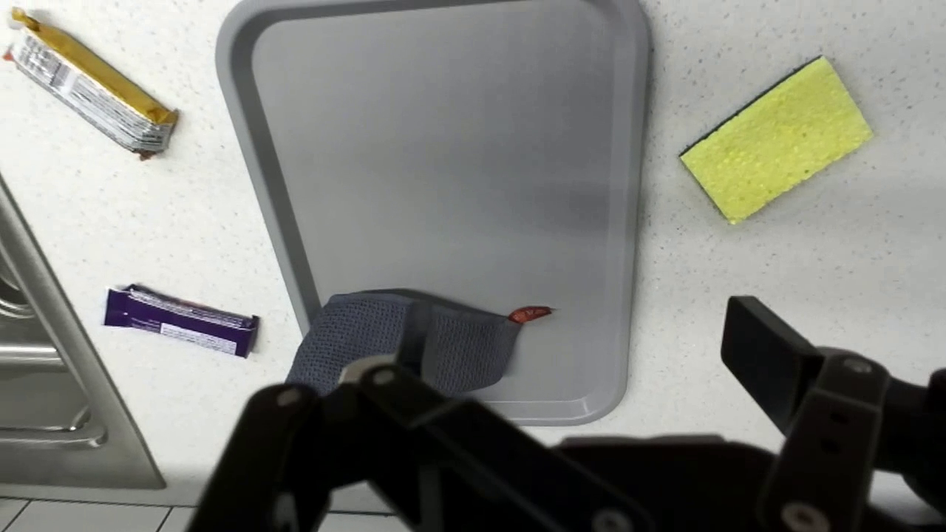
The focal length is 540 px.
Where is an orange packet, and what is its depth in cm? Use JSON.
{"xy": [92, 86], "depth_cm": 39.3}
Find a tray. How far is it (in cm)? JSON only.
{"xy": [443, 162], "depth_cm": 42.7}
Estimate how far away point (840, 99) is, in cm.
36.4
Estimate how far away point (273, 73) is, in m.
0.40
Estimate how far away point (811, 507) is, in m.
0.07
